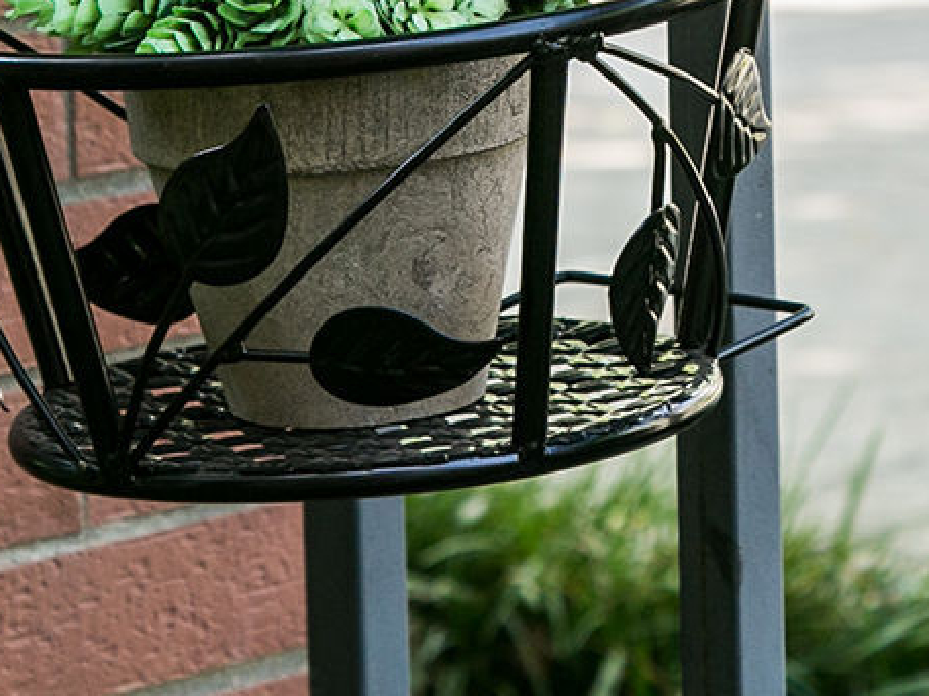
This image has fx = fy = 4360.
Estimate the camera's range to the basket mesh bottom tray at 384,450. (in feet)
Approximately 4.3 feet
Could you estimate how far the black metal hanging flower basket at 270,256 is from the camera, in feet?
Approximately 4.1 feet
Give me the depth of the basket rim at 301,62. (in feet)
Approximately 4.0 feet
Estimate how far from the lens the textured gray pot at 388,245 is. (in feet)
Approximately 4.3 feet
